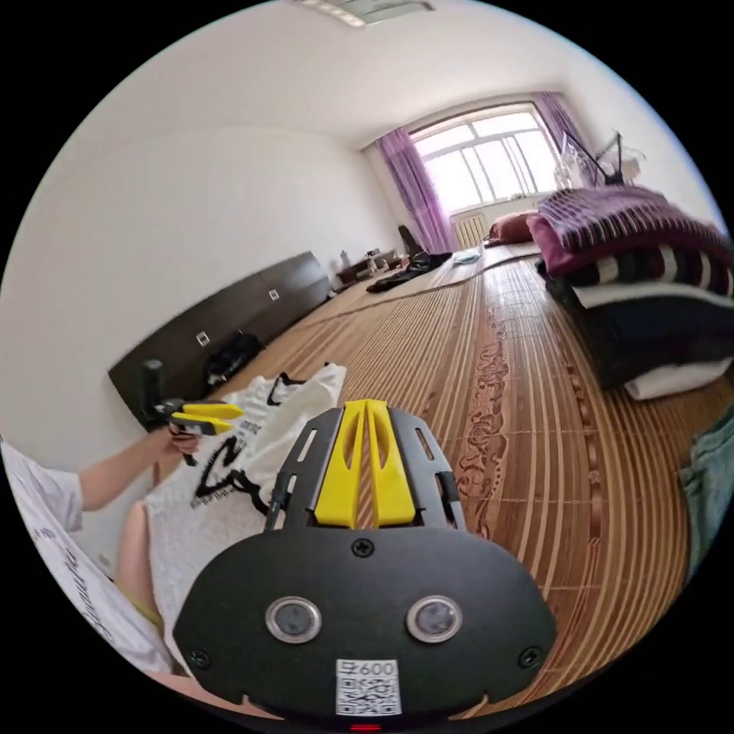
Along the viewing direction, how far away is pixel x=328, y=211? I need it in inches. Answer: about 102.8 inches
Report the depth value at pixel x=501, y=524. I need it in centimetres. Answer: about 14.0 centimetres
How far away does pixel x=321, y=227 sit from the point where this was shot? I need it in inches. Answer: about 100.2 inches
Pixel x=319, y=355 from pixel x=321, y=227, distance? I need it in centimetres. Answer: about 269.0 centimetres
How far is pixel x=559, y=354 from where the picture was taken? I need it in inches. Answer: about 9.5 inches
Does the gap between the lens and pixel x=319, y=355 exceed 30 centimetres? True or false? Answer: true
